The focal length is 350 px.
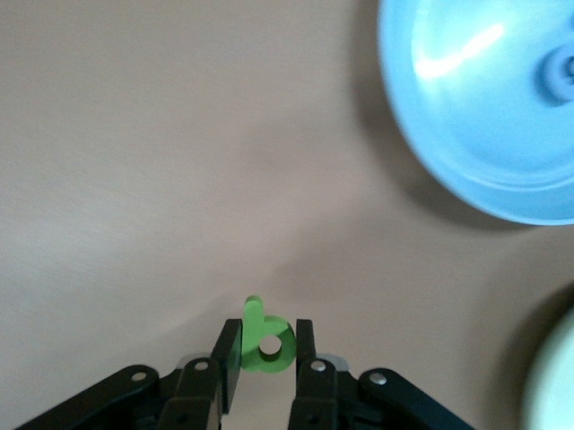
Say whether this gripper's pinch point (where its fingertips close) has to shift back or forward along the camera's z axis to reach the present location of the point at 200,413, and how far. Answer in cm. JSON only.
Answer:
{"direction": "back", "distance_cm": 7.7}

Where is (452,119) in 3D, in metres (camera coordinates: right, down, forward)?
(0.095, -0.058, 0.203)

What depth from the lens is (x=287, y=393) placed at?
21.6 cm

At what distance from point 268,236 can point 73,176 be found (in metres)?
0.113

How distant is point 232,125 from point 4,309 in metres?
0.166

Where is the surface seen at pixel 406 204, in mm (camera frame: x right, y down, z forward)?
(70, -9, 209)

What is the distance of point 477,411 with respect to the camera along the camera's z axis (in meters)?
0.228

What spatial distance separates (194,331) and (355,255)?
4.20 inches

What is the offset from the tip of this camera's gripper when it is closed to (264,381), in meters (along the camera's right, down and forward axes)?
(-0.006, 0.038, 0.049)

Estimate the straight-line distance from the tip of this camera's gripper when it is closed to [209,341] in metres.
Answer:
0.059

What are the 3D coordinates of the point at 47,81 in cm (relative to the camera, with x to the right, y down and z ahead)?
(-13.0, -7.4, 18.5)

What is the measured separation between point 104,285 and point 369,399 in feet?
0.532

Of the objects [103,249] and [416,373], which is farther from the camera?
[416,373]

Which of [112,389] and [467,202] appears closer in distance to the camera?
[112,389]

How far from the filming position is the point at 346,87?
7.83 inches

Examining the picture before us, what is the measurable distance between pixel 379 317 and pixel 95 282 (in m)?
0.170

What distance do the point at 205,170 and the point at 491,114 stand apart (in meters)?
0.171

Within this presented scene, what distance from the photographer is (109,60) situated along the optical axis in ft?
0.612

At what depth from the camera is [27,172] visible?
18.9 cm

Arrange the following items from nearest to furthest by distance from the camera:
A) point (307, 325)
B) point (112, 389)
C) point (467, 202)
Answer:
1. point (112, 389)
2. point (307, 325)
3. point (467, 202)

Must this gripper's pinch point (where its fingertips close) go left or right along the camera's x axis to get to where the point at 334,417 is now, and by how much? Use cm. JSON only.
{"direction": "right", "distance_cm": 2.2}

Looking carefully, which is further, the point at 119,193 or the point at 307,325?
the point at 119,193

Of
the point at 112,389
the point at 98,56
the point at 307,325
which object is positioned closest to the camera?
the point at 112,389

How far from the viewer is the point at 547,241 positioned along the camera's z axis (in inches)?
8.65

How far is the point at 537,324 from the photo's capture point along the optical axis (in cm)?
22.6

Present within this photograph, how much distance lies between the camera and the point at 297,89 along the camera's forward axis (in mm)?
197

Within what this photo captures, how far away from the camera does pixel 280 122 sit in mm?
198
